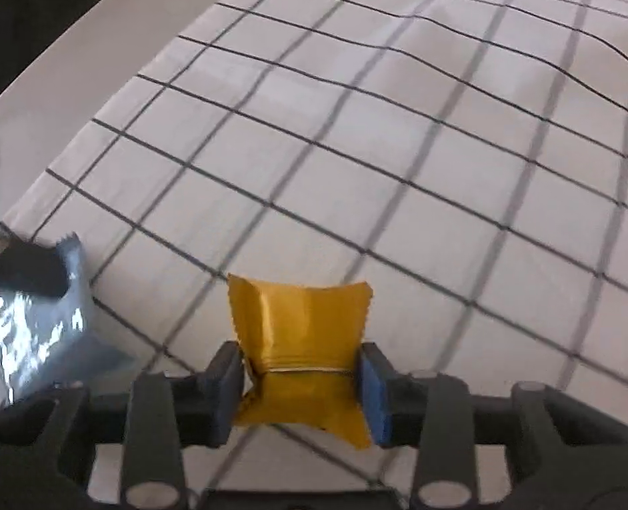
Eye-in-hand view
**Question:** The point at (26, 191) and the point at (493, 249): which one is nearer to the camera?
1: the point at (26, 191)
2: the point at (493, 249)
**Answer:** 2

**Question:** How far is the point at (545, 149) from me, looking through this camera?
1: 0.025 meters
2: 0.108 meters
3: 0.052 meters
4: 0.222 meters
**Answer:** 4

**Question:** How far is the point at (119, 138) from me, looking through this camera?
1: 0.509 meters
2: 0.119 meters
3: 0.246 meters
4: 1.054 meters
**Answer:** 3

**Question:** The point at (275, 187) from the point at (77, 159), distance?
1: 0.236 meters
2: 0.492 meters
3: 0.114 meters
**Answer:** 3

